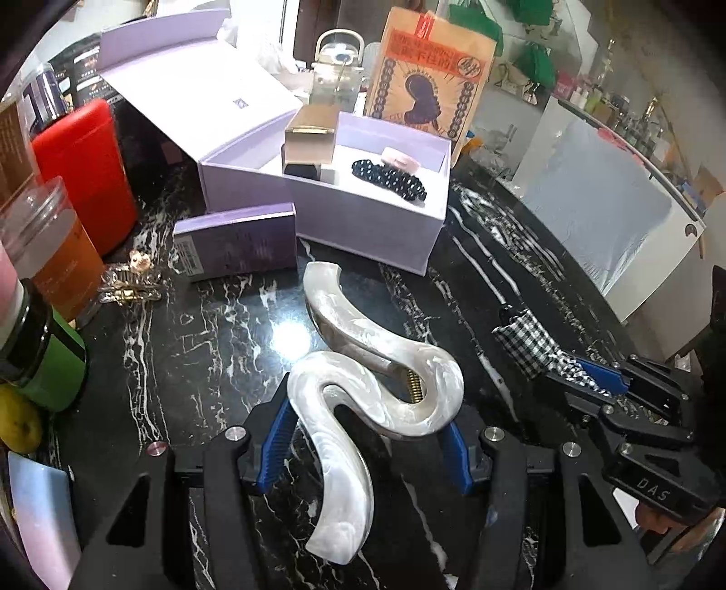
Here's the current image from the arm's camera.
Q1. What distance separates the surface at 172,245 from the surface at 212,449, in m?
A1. 0.22

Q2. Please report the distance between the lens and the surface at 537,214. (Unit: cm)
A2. 73

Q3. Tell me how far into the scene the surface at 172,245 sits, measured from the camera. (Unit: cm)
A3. 21

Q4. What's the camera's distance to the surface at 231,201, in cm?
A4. 23

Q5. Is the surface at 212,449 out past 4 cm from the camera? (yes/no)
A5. Yes

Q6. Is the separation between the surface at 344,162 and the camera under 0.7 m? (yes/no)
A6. Yes

